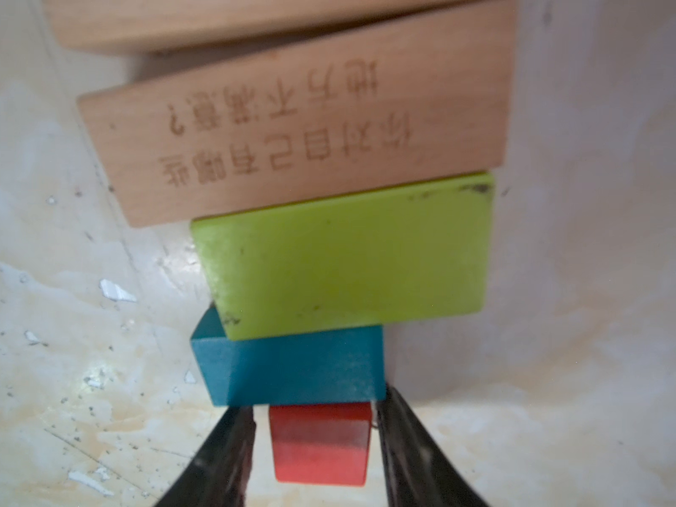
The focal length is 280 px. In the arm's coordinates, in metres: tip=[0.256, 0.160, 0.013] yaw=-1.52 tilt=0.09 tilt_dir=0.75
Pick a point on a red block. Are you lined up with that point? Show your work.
Red block: at (321, 443)
Where the gripper would land: (319, 408)
Offset right in the picture ≈ 0.002 m
Offset up in the picture ≈ -0.001 m
Picture right, in the arm's axes = (cos(yaw), sin(yaw)) = (cos(-1.52), sin(-1.52)) = (0.051, -0.999)
Picture up, in the arm's axes = (-sin(yaw), cos(yaw)) = (0.999, 0.051)
Move = offset right × picture right + offset up × picture up = 0.002 × (0.051, -0.999) + (-0.001) × (0.999, 0.051) = (-0.001, -0.002) m
Target = tip + move = (0.256, 0.160) + (-0.001, -0.002) = (0.255, 0.158) m
Distance to move = √((-0.001)² + (-0.002)²) = 0.002 m
Lined up (within 0.02 m)? 0.002 < 0.02, so yes
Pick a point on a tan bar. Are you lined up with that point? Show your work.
Tan bar: at (293, 131)
Where the gripper would land: (319, 408)
Offset right in the picture ≈ -0.005 m
Offset up in the picture ≈ 0.081 m
Picture right, in the arm's axes = (cos(yaw), sin(yaw)) = (cos(-1.52), sin(-1.52)) = (0.051, -0.999)
Picture up, in the arm's axes = (-sin(yaw), cos(yaw)) = (0.999, 0.051)
Move = offset right × picture right + offset up × picture up = -0.005 × (0.051, -0.999) + 0.081 × (0.999, 0.051) = (0.081, 0.009) m
Target = tip + move = (0.256, 0.160) + (0.081, 0.009) = (0.337, 0.169) m
Distance to move = √(0.081² + 0.009²) = 0.081 m
Lined up (within 0.02 m)? 0.081 ≥ 0.02, so no
